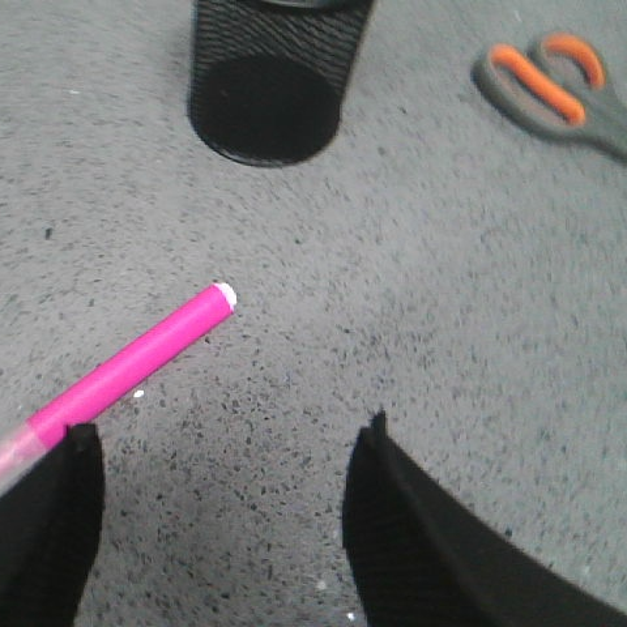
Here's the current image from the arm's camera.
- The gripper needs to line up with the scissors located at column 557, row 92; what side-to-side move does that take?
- 18.1 cm to the right
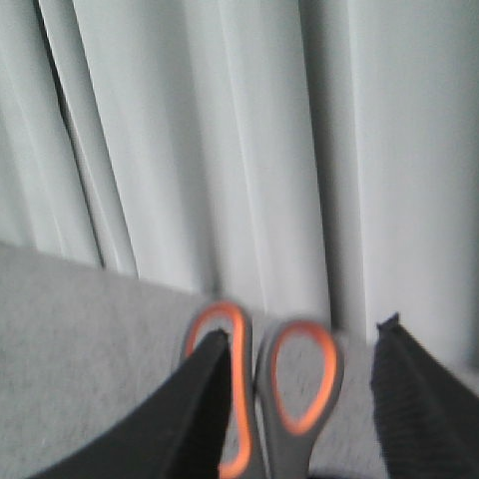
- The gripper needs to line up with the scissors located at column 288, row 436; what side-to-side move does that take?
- 0.6 cm to the left
